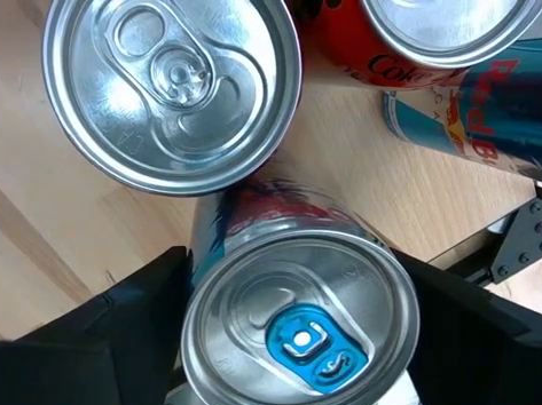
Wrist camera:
Question: Euclidean distance, fingertips → the blue-tabbed can located at 296,326?
Answer: 3 centimeters

